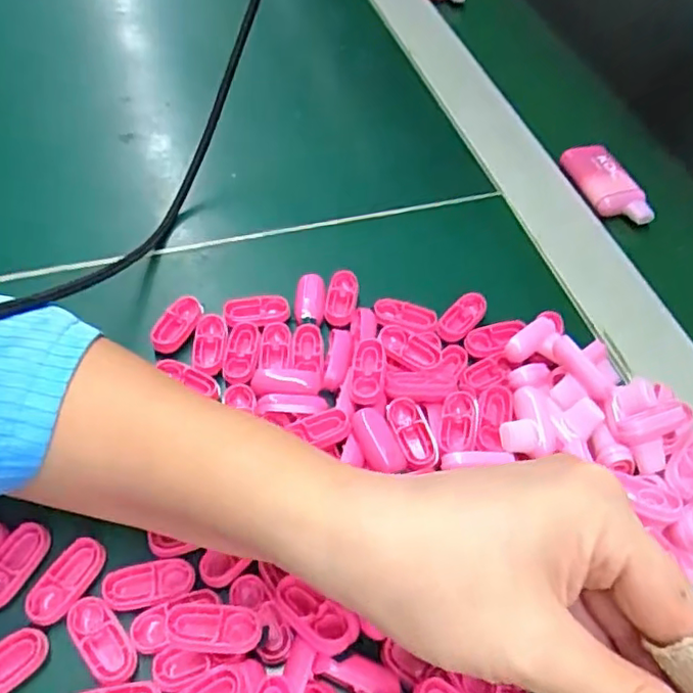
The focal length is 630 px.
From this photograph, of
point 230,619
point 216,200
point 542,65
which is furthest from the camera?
point 542,65

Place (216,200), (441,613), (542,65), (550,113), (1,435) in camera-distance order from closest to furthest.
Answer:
(441,613) < (1,435) < (216,200) < (542,65) < (550,113)

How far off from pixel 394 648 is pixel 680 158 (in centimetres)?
90.3

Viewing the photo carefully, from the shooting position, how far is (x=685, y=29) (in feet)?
2.615

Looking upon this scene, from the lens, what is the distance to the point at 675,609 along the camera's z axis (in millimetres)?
163

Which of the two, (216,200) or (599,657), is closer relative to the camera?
(599,657)

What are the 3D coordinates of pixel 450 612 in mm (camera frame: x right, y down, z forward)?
(27, 69, 162)

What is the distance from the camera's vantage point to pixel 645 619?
0.547 feet

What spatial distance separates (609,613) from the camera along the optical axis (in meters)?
0.183

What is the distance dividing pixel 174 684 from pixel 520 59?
71.7cm

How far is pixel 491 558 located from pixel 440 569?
0.045ft

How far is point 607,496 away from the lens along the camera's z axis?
169mm

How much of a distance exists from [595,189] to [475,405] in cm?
20.9

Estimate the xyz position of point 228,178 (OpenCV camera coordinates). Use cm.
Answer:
(-8.0, -11.4, 42.6)

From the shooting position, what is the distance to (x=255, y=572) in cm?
25.1

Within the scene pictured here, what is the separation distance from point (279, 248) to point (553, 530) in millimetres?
259

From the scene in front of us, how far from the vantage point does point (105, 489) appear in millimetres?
212

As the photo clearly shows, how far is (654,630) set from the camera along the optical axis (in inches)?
6.53

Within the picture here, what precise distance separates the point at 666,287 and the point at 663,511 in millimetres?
900

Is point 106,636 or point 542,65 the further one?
point 542,65

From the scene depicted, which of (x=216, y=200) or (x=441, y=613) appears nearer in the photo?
(x=441, y=613)

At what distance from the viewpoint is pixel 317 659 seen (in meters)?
0.225

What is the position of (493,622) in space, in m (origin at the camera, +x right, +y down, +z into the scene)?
(0.037, 0.070, 0.160)
